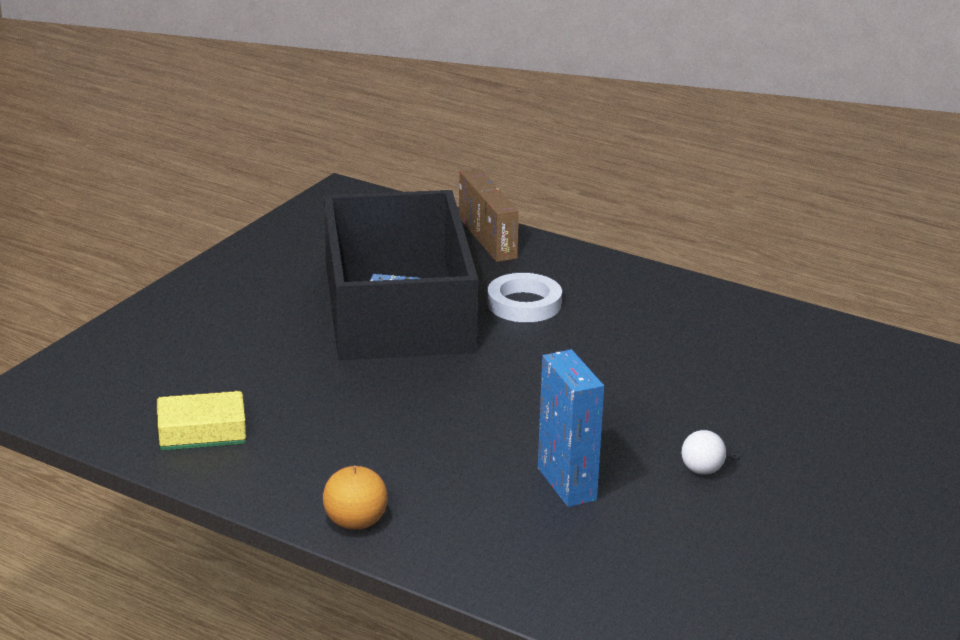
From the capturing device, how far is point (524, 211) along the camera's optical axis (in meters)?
4.966

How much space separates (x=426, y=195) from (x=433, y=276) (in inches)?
4.98

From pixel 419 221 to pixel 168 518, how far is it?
1.277 meters

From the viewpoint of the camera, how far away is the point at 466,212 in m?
2.768

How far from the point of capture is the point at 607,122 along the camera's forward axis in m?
5.570

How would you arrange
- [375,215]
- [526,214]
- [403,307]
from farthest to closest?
1. [526,214]
2. [375,215]
3. [403,307]

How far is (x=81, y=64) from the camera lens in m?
5.943

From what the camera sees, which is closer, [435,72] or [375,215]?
[375,215]

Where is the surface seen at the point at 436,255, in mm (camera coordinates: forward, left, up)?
(2662, 69, 102)

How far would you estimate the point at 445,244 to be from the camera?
2648mm

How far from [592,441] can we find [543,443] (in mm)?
94

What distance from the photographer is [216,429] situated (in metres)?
2.188

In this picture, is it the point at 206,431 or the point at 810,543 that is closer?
the point at 810,543

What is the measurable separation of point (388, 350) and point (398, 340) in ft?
0.070

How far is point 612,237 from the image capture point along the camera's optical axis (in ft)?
15.836

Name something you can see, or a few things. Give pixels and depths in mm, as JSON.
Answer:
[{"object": "sponge", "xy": [201, 420], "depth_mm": 2184}, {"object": "ball", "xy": [703, 452], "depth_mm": 2130}]

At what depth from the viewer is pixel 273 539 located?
2.034 metres

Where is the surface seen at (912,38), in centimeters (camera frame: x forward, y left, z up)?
(561.3, -144.5, 94.1)
